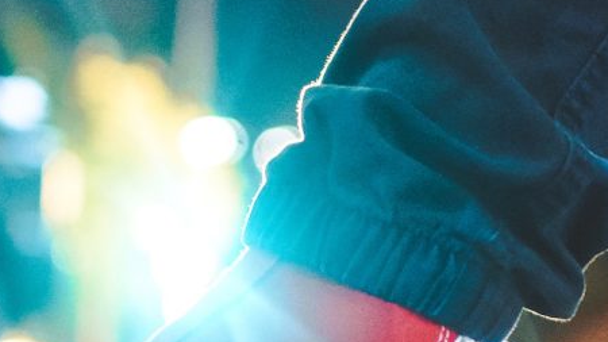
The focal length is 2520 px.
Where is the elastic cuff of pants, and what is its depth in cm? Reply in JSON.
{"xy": [388, 265], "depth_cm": 94.7}
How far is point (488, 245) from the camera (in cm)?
94.6
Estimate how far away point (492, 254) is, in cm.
95.0
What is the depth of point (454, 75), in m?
0.938
